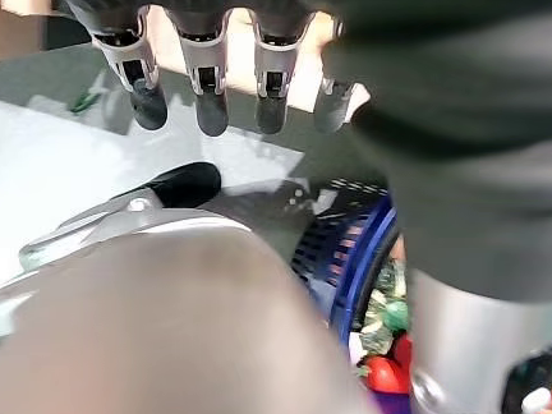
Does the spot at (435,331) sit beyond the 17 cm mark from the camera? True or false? false
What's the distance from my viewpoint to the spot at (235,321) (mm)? approximately 123 mm
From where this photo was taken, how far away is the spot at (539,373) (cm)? approximately 7.6 cm
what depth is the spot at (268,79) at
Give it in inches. approximately 6.4 in
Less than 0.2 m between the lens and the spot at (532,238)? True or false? true
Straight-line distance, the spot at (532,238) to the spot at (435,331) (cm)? approximately 2.5 cm
